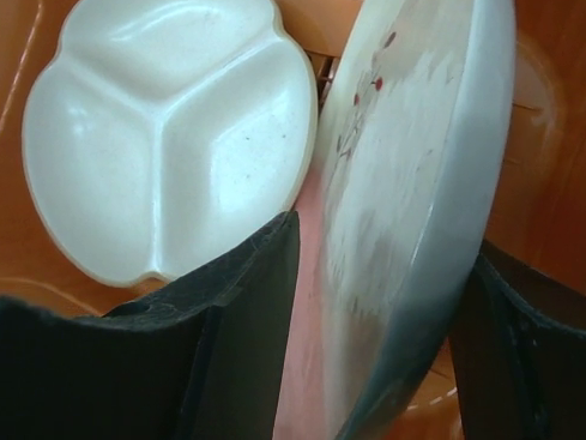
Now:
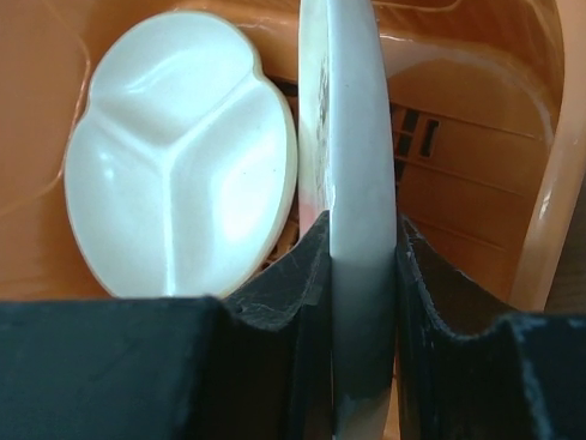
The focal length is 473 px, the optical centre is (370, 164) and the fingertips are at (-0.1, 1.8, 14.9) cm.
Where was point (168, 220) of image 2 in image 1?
[157, 185]
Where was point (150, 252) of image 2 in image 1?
[129, 221]
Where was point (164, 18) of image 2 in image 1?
out of view
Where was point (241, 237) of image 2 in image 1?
[240, 210]
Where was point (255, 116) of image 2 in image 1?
[271, 76]
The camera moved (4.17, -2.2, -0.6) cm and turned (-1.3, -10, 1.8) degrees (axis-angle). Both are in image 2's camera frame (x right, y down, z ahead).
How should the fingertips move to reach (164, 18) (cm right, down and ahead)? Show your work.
In image 1: out of view, so can't triangulate
Depth by eye ≈ 33.1 cm
Right of the camera = (x − centre x) × depth / focal length = (164 − 370) × 33.1 / 473 = -14.4 cm
Down from the camera = (y − centre y) × depth / focal length = (18 − 164) × 33.1 / 473 = -10.2 cm
From the fingertips = (right, down, depth) − fingertips = (-14.4, -10.2, 33.1) − (-0.1, 1.8, 14.9) = (-14.3, -12.0, 18.2) cm
Between the fingers? no
